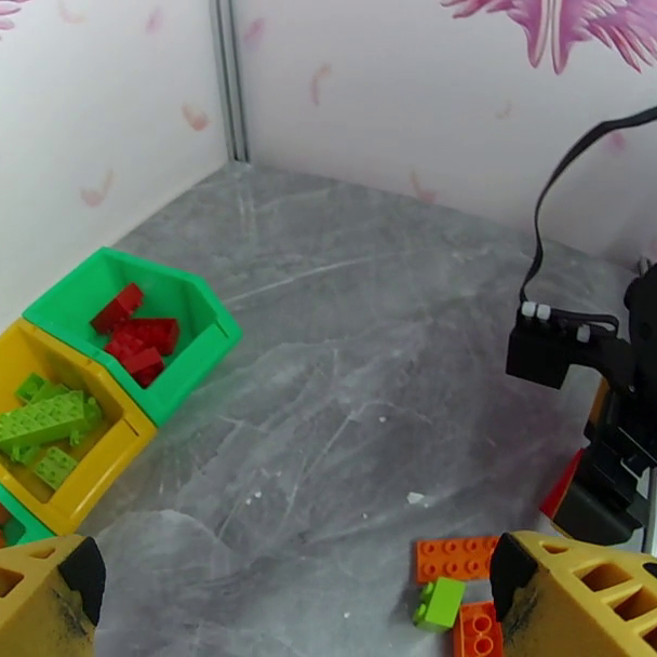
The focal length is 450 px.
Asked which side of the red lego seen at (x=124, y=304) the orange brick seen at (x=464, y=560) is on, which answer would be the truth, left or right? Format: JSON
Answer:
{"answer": "right"}
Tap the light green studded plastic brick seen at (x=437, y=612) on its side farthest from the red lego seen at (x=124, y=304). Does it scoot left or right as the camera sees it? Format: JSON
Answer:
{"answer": "left"}
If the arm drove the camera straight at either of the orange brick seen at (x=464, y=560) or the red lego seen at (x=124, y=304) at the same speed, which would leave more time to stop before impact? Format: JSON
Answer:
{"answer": "the red lego"}
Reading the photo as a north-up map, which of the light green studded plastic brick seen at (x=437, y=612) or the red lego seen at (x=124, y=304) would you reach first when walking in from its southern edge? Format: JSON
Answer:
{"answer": "the light green studded plastic brick"}
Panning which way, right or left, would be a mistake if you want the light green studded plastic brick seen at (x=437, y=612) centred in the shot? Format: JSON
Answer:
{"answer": "left"}
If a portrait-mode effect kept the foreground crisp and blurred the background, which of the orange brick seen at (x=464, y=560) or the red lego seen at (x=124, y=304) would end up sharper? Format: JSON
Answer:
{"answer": "the orange brick"}
